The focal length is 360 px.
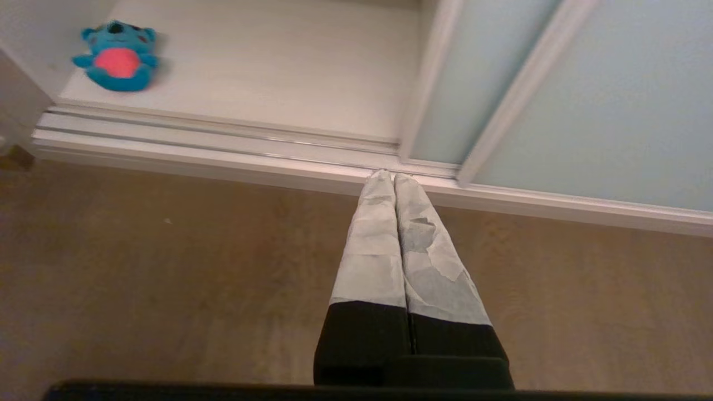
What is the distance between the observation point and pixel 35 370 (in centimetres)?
58.5

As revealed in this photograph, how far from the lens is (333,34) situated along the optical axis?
0.858 meters

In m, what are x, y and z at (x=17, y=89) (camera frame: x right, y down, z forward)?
(-0.624, -0.208, 0.656)

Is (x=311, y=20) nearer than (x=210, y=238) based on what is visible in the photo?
No

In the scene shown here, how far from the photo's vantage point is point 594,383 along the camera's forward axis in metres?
0.623

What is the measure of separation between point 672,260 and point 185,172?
3.441ft

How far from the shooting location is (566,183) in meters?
0.670

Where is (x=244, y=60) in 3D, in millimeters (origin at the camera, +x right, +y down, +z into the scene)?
(-252, -318, 801)

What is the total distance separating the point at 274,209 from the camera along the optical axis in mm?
739

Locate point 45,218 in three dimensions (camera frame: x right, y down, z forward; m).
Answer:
(-0.605, 0.030, 0.692)

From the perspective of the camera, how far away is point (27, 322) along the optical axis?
614 mm

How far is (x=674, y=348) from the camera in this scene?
68.4 cm

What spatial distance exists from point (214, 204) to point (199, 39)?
15.36 inches

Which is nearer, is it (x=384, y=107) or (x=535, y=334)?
(x=535, y=334)

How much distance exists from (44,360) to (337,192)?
57.7 centimetres

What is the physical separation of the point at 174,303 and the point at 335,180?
374 millimetres

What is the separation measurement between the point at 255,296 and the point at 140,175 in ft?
1.179

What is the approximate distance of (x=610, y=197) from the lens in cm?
70.1

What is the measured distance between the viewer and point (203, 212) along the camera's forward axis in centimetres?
72.3

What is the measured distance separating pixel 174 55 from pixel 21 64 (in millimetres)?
259

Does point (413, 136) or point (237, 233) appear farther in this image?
point (237, 233)
